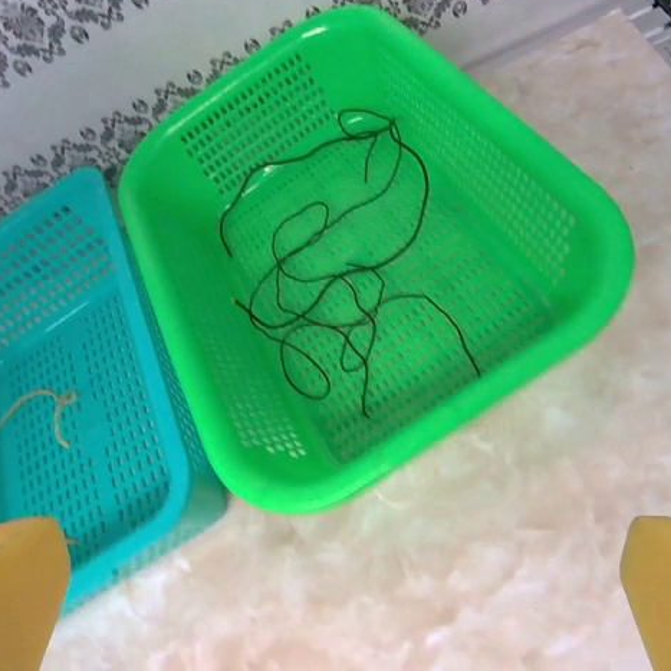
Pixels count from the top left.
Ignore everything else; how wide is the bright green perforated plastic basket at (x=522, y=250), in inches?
10.4 inches
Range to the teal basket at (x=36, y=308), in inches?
22.0 inches
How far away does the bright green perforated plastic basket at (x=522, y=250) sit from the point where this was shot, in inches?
15.7 inches
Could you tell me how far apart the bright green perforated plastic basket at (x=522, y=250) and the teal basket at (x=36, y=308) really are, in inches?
18.1 inches
